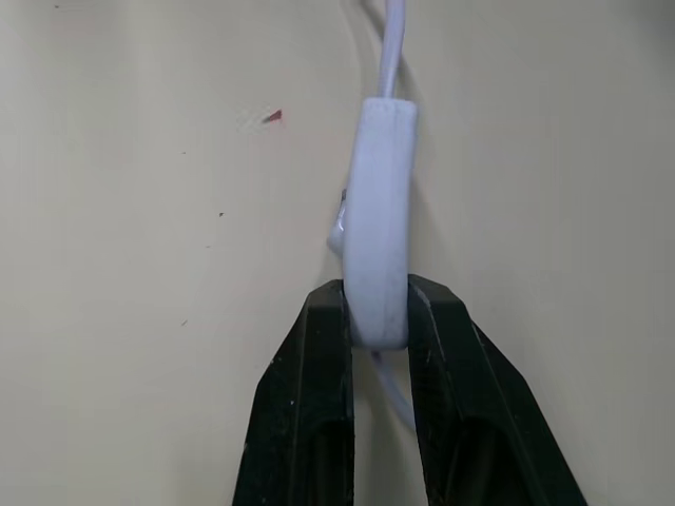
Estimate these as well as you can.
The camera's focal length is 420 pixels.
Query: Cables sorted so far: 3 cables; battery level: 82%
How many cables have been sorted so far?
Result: 3 cables have been sorted so far.
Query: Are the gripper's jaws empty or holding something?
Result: Holding something
Query: Which of the point at 384,246 and the point at 485,259 is at the front, depth-wise?
Result: The point at 384,246 is in front.
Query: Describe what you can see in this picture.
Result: Two black gripper jaws reach in from the bottom and close around a long white plastic piece with a thin white cord at each end. Behind it is a plain, pale surface with a few small dark specks and a small reddish mark.
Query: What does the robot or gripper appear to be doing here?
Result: It appears to be gripping a white inline piece on a cord.
Query: Can you tell how far the point at 413,326 is from the camera? In cm, please. A rough figure will do.
Result: 8cm.
Query: I want to know how far the switch at 378,241 is from the camera. In cm, please. A rough figure will do.
Result: Estimated at 9cm.
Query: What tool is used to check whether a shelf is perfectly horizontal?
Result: A spirit level
